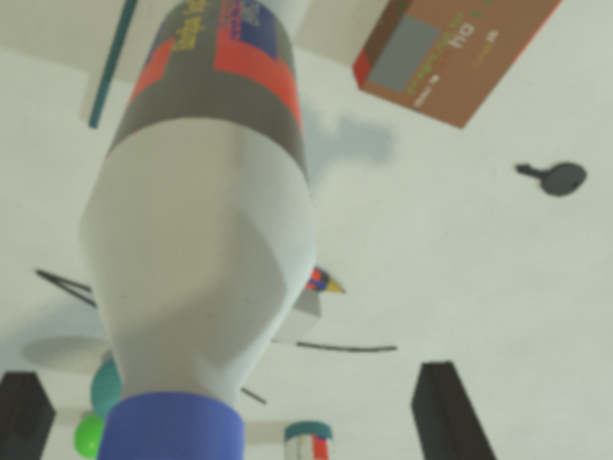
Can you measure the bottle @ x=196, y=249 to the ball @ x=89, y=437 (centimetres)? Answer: They're about 44.1 cm apart.
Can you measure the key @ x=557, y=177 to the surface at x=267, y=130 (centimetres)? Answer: They're about 24.2 cm apart.
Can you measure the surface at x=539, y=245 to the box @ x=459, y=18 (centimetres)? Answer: They're about 20.4 cm apart.
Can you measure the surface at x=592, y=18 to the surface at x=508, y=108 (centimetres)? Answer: They're about 5.7 cm apart.
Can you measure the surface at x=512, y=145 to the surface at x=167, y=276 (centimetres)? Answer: They're about 25.5 cm apart.
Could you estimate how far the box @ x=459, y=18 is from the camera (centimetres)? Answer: Somewhere near 22.3 cm.
